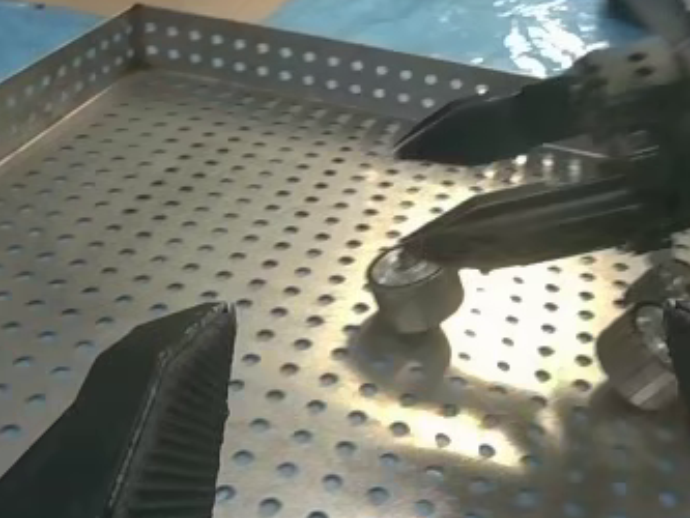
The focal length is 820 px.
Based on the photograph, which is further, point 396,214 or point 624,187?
point 396,214

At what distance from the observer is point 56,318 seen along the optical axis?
1.063 feet

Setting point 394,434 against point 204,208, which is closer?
point 394,434

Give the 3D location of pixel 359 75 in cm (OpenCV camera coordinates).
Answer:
(0.9, -11.2, 49.9)

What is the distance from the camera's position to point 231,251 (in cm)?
37.0

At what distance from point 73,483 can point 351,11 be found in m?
0.604

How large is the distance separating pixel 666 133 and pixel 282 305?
6.37 inches

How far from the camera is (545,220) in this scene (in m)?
0.287

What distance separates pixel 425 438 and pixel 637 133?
0.128 m

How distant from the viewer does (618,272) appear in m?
0.365

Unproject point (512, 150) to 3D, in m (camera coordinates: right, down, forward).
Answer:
(0.068, -0.045, 0.332)

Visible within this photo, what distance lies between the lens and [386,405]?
29.1 centimetres

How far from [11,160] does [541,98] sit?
0.887 ft

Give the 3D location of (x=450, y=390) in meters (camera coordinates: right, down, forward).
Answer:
(0.038, 0.048, 0.298)

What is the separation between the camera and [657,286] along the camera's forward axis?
315 mm

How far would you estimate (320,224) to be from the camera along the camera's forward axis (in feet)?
1.289

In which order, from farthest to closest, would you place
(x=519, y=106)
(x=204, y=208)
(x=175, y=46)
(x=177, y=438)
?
(x=175, y=46)
(x=204, y=208)
(x=519, y=106)
(x=177, y=438)

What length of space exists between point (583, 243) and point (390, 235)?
122mm

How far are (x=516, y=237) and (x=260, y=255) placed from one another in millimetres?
126

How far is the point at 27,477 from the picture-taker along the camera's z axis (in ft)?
0.228

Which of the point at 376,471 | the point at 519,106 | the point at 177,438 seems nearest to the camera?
the point at 177,438

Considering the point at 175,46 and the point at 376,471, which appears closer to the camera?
the point at 376,471

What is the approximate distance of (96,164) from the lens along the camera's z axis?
0.427 metres
